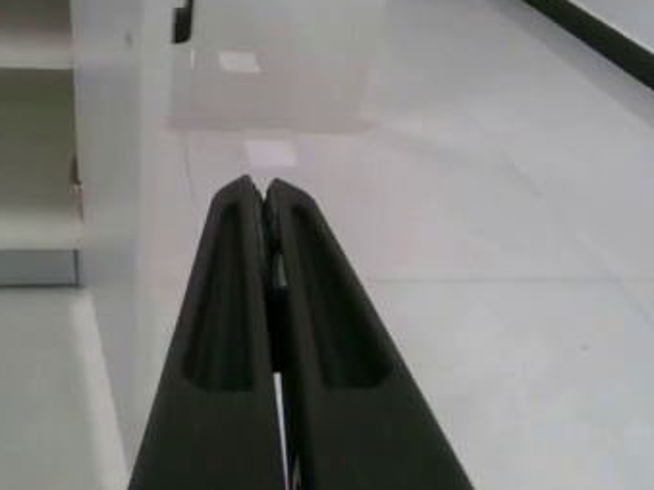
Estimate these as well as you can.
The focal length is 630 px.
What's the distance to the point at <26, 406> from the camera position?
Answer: about 78.5 cm
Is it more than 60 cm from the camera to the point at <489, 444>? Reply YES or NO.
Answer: YES
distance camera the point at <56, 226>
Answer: about 87.2 cm
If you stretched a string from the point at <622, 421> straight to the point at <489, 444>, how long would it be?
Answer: about 22.1 cm
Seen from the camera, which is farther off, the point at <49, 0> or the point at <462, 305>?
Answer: the point at <462, 305>
